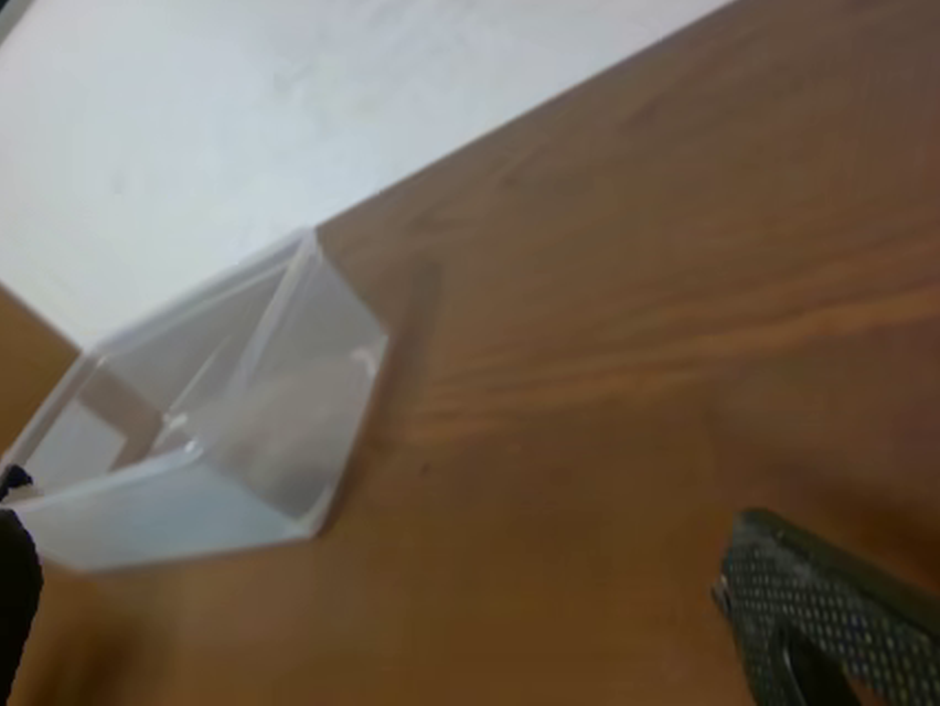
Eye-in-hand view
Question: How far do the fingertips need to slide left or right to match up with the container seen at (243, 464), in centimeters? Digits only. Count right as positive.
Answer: -6.8

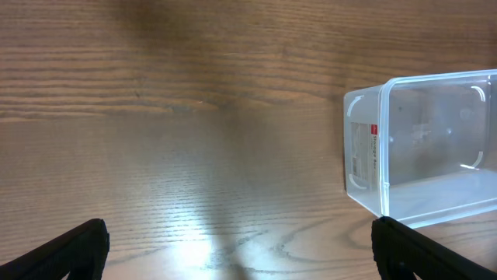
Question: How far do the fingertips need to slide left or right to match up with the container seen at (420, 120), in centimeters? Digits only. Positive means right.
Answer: 28.1

